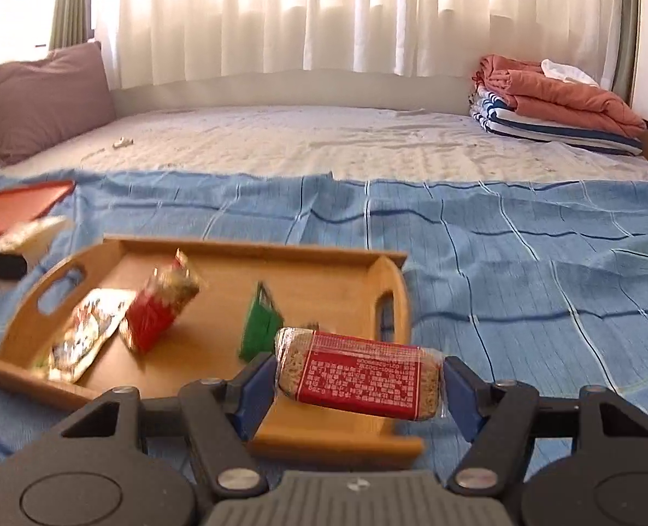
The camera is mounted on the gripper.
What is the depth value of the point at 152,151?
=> 38.8 in
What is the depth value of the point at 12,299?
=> 14.8 in
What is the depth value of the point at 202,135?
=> 43.7 in
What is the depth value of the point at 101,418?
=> 3.1 in
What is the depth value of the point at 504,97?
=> 42.6 in
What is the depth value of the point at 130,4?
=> 53.7 in
